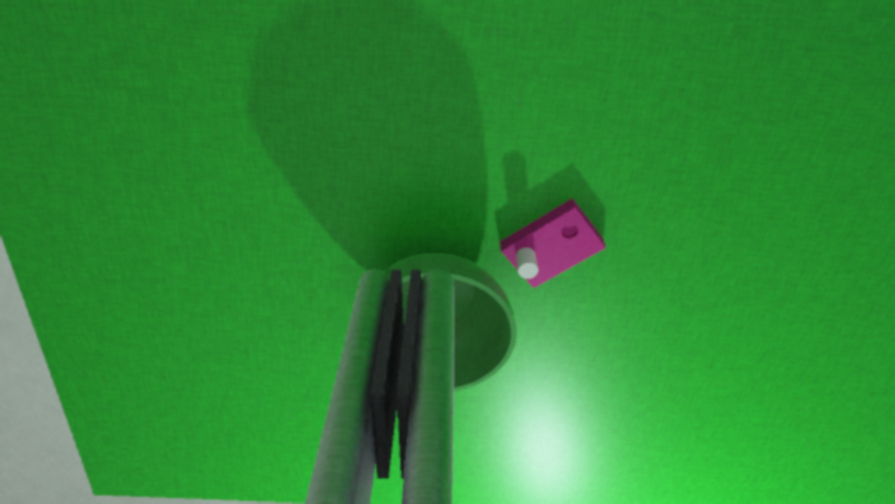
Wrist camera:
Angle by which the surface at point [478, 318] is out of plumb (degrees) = 42
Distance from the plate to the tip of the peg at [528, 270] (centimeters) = 2
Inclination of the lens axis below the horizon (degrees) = 53
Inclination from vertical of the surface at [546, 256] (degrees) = 90
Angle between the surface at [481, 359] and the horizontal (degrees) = 77
